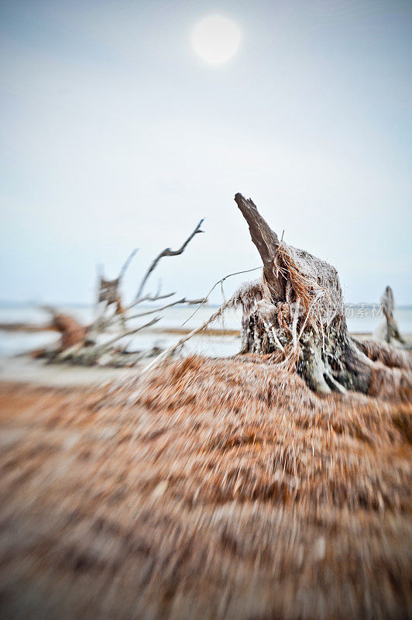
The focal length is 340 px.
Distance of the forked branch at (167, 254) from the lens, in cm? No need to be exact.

411 cm

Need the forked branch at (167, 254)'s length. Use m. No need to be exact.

1.21 m

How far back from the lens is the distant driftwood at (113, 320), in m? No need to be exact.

3.51 m

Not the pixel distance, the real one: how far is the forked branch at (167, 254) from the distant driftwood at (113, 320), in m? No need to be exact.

1.10 m

